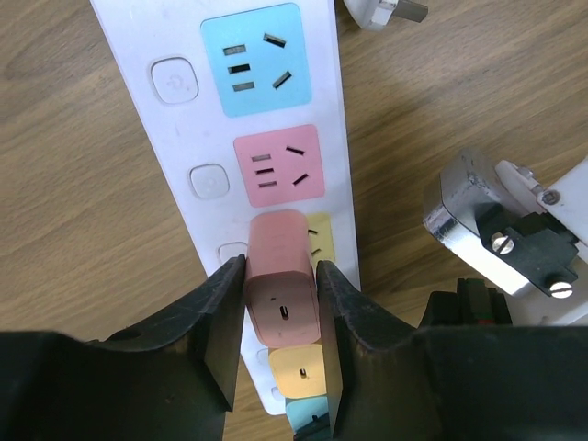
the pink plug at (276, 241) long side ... 5.8 cm.
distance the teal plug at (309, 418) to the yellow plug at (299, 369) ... 3.9 cm.
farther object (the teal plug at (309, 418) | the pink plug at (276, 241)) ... The teal plug.
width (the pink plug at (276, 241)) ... 2.5 cm.
